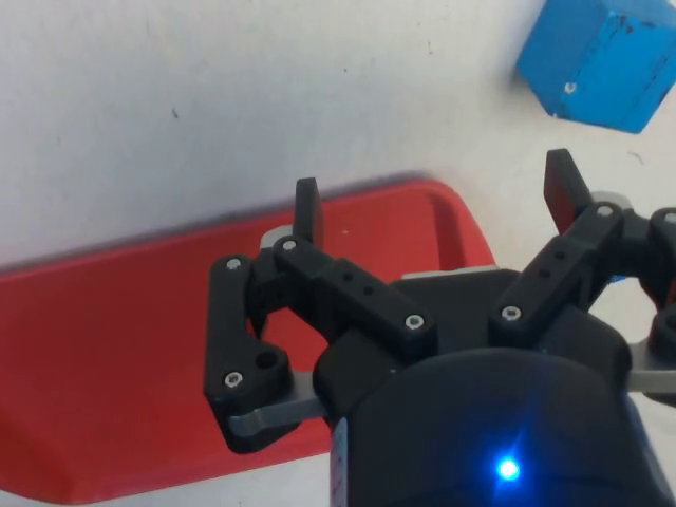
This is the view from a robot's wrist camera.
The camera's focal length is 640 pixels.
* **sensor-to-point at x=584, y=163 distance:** 36.8 centimeters
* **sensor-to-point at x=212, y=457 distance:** 53.5 centimeters
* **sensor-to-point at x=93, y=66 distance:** 29.2 centimeters
